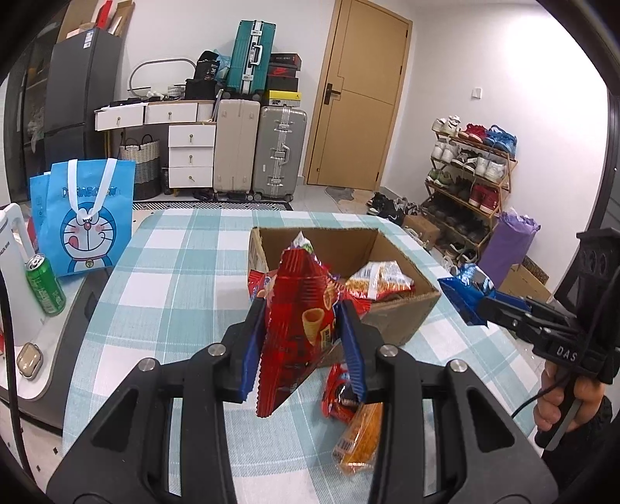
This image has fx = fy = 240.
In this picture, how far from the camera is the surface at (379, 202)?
About 79.6 inches.

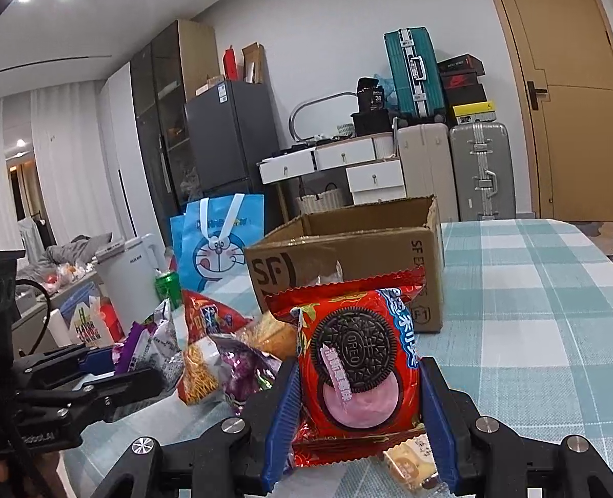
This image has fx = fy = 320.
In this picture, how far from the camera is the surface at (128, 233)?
About 130.2 inches.

